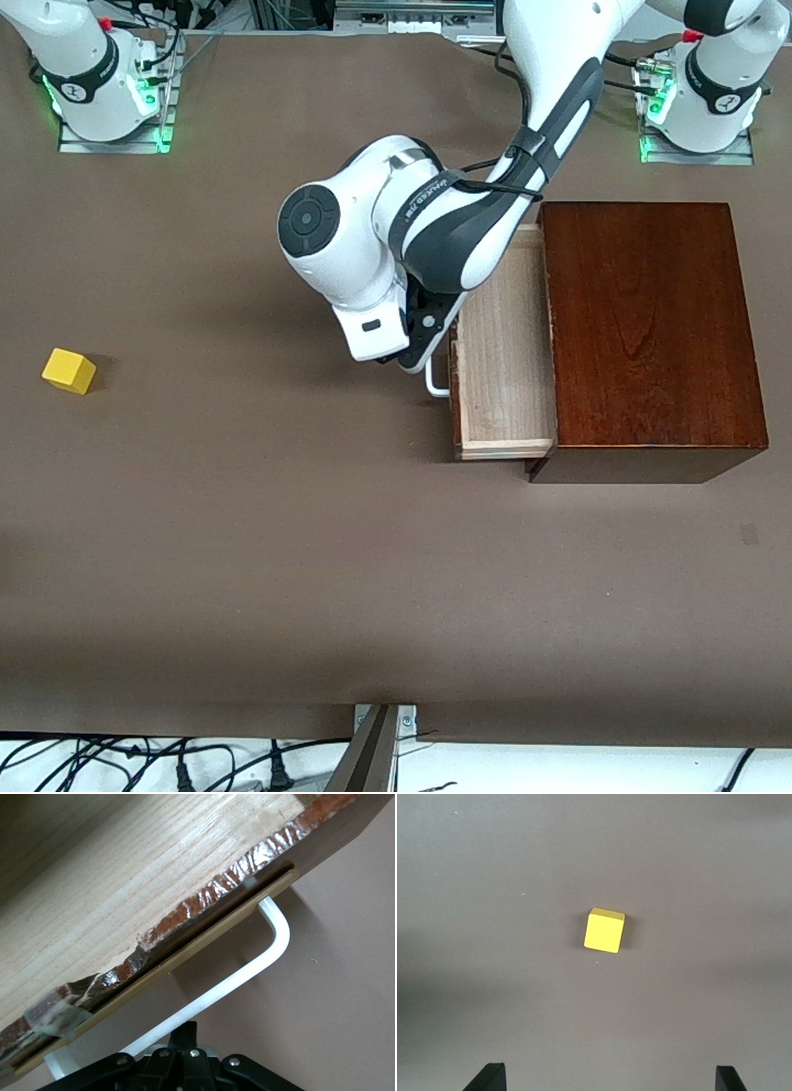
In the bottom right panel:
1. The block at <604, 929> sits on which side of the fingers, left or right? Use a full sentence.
Aligning the TCP with the block at <604, 929> requires a shift to the left.
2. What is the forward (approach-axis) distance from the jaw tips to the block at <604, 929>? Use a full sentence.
The forward offset of the block at <604, 929> from the gripper's fingertips along the approach axis is 34.7 centimetres.
